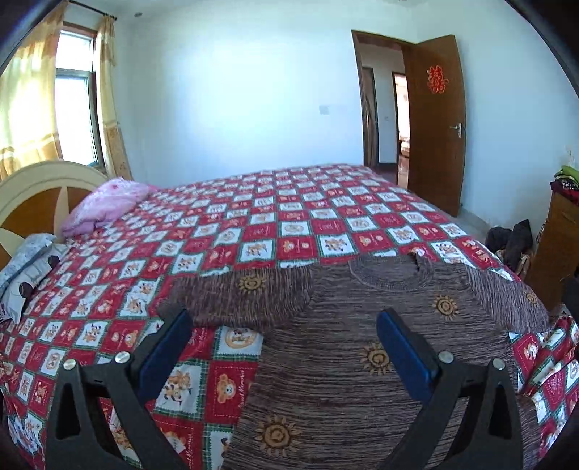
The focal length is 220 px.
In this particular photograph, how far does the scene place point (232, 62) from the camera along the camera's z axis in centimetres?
156.1

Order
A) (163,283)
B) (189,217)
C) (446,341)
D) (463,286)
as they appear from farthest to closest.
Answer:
1. (189,217)
2. (163,283)
3. (463,286)
4. (446,341)

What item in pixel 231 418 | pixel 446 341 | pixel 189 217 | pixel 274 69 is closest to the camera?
pixel 231 418

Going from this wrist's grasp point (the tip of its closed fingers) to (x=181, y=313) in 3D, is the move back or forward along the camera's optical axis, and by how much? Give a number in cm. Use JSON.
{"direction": "back", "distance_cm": 3.5}

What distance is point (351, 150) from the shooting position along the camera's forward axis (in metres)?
2.059

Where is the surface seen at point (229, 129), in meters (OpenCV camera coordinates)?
(-0.526, -1.147, 1.904)

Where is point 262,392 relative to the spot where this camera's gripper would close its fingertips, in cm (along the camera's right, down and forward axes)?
(-2.5, 14.3, 9.5)

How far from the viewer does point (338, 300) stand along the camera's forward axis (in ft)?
1.169

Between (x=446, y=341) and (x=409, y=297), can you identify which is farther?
(x=409, y=297)

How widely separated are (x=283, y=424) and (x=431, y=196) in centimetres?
270.1

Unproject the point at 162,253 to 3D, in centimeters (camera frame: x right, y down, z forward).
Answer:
(-35.5, 2.1, 58.1)

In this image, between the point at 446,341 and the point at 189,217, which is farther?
the point at 189,217

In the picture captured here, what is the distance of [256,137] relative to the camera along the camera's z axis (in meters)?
1.976

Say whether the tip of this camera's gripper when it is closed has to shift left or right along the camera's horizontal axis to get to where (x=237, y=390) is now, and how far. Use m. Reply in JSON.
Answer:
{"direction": "left", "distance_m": 0.058}

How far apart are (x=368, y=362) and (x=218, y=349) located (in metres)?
0.215

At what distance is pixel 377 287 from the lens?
14.43 inches

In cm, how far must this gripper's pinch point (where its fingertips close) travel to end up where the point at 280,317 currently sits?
21.9

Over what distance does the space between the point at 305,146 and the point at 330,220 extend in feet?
5.584

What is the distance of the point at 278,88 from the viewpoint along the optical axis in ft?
5.700

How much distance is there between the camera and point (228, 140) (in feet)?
6.425

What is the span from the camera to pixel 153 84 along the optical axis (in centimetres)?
147.8

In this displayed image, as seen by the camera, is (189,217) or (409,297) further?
(189,217)

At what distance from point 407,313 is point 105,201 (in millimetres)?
1470

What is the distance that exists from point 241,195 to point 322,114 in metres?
1.510

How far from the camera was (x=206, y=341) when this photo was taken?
1.011ft

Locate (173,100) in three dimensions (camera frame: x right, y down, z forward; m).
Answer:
(-1.083, -1.442, 1.632)

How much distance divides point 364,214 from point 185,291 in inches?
21.24
